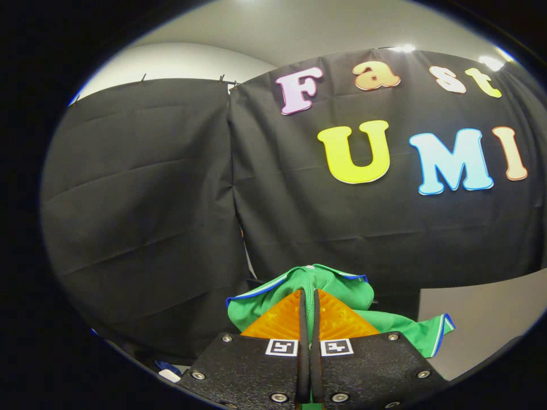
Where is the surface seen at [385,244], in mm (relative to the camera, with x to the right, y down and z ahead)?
(490, 203, 702)

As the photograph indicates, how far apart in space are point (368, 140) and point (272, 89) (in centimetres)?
65.7

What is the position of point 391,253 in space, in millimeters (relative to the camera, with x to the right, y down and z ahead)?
(518, 252, 684)

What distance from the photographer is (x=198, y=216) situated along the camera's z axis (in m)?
0.84

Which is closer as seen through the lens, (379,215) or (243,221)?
(379,215)

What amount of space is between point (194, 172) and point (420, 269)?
1197 mm

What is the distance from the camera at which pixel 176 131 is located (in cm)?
79.9

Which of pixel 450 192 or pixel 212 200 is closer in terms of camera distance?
pixel 450 192

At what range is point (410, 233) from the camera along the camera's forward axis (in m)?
0.63

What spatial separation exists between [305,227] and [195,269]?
582mm

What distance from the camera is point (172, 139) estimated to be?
30.98 inches

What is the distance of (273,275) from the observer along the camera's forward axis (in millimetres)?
948

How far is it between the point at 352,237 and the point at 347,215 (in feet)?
0.39

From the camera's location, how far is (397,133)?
61.9 centimetres

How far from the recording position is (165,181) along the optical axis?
0.76 m

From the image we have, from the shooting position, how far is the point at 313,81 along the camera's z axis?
77.5cm

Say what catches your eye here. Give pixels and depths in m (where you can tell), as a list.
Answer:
- black cloth wall (183,205): 0.806 m
- blue-edged hem (442,331)
- green garment (343,293): 0.129 m

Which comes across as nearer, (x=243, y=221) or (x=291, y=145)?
(x=291, y=145)
